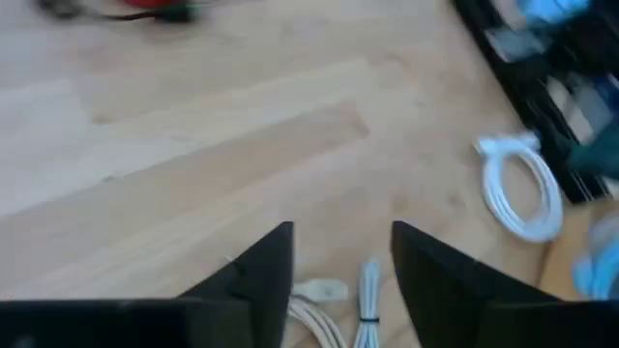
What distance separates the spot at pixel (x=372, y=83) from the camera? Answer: 38.2 centimeters
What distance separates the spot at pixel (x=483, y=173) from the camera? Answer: 40.3 centimeters
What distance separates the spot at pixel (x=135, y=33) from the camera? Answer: 28.6 centimeters
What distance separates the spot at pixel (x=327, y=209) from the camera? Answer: 30.9 centimeters
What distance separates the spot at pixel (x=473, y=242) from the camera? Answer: 37.1 centimeters
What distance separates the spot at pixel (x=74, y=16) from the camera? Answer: 26.8 centimeters
